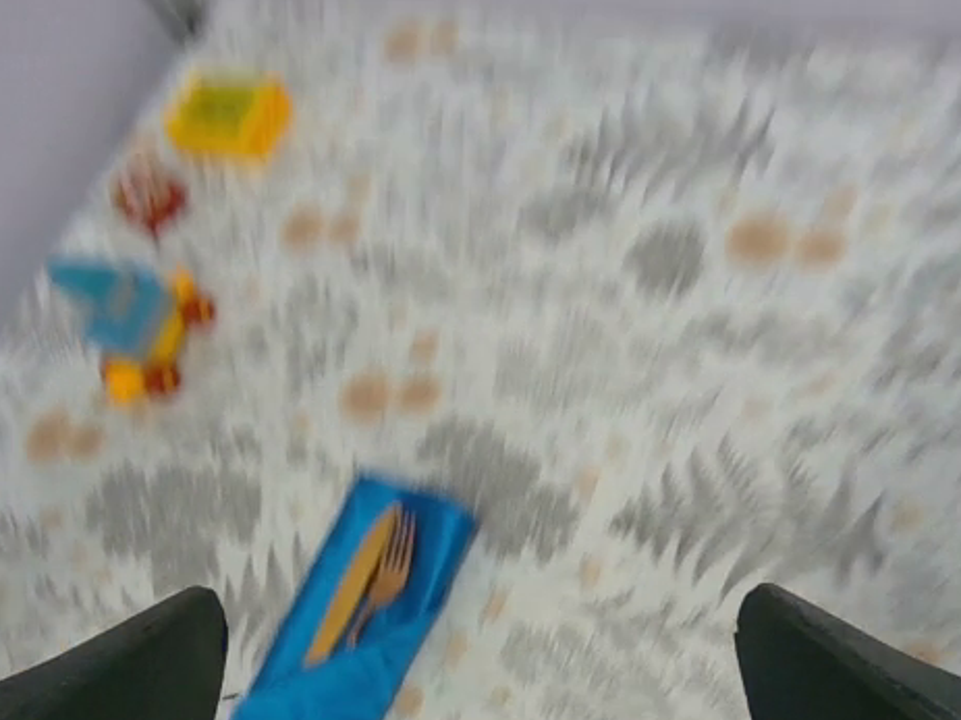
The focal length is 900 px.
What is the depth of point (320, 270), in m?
0.70
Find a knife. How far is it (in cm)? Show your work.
Location: (355, 579)
Endpoints: (312, 665), (393, 504)
Size in the image = √((393 − 312)² + (665 − 504)²) = 180 px
Actual size ≈ 11.3 cm
Depth = focal length × actual size ÷ size in the image = 900 × 11.3 ÷ 180 = 56.5 cm
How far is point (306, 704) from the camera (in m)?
0.54
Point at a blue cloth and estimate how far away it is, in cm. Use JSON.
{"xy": [312, 712], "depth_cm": 53.6}
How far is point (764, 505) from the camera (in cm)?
52.7
